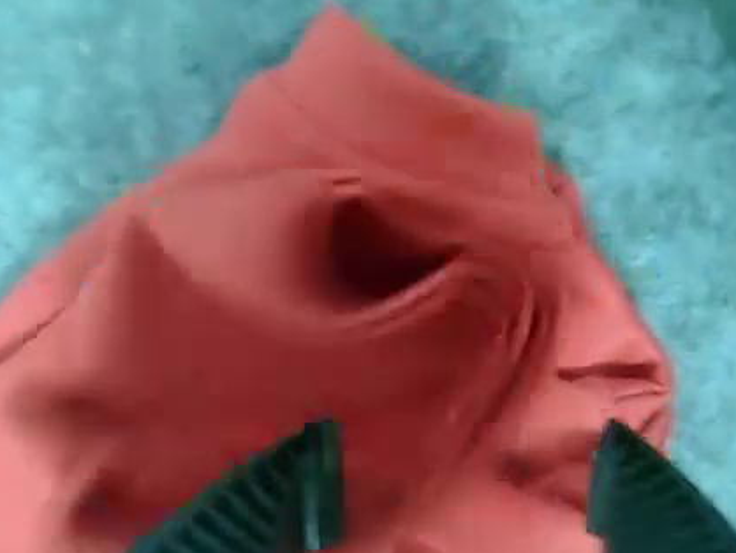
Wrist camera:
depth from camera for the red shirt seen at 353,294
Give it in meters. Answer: 0.147 m
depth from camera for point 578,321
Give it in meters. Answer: 0.149 m
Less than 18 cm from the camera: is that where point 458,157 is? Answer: yes
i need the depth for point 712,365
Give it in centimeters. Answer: 17.3 cm
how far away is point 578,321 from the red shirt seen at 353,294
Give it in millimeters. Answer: 43 mm
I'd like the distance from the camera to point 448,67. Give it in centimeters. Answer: 16.8 cm
